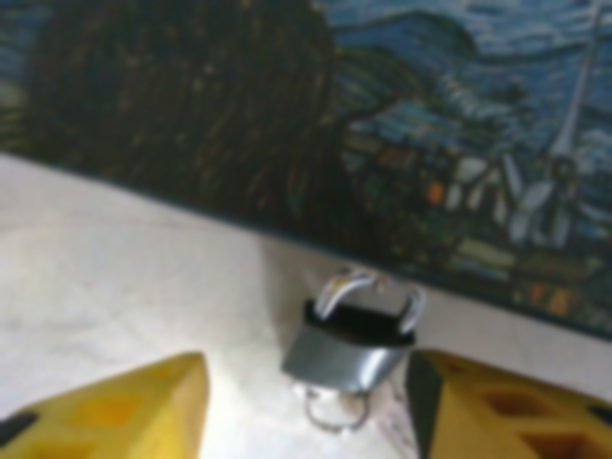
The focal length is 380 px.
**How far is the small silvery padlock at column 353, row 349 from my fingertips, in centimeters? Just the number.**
1.4

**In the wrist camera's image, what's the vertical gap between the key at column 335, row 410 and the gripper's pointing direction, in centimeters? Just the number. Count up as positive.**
-4.2

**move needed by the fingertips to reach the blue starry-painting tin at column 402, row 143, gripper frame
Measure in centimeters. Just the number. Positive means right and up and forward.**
[1.3, 6.0, -1.3]

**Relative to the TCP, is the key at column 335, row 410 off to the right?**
Yes.

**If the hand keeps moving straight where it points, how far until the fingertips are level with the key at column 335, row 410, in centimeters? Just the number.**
2.2

